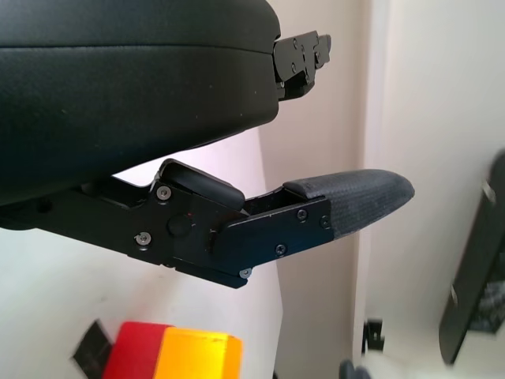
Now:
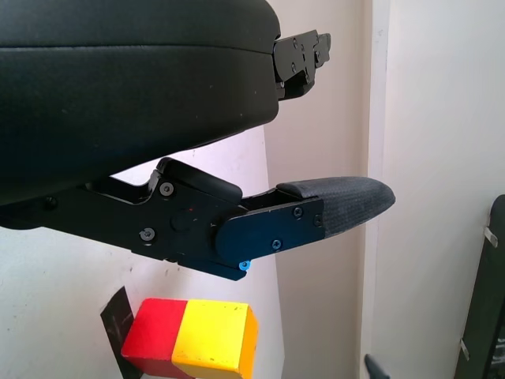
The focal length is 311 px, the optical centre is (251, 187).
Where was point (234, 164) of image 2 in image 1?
[219, 145]
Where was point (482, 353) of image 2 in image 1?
[470, 297]
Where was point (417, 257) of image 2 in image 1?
[414, 213]
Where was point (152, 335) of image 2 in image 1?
[132, 363]
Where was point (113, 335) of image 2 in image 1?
[89, 371]
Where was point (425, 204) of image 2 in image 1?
[424, 162]
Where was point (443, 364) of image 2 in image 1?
[433, 307]
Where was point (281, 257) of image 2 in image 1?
hidden
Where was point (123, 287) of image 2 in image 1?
[96, 320]
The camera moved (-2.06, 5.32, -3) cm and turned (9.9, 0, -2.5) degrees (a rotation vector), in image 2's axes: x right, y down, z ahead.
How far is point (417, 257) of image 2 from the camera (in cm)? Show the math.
Same point in image 1: (414, 213)
Lens distortion: small
Without the rotation = (414, 213) rotated by (-9.9, 0, 2.5) degrees = (417, 276)
Parallax in y = 276 - 257 = 19 px
Pixels from centre = 276 - 187 = 89 px
Depth = (focal length · move down - pixels from centre · move ahead) / parallax = (311 · 5.32 - 89 · (-3)) / 19 = (1654.52 - (-267)) / 19 = 1921.52 / 19 = 101.1 cm
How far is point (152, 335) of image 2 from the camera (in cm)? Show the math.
Same point in image 1: (132, 363)
Lens distortion: small
Without the rotation = (132, 363) rotated by (-9.9, 0, 2.5) degrees = (107, 436)
Parallax in y = 436 - 335 = 101 px
Pixels from centre = 436 - 187 = 249 px
Depth = (focal length · move down - pixels from centre · move ahead) / parallax = (311 · 5.32 - 249 · (-3)) / 101 = (1654.52 - (-747)) / 101 = 2401.52 / 101 = 23.8 cm
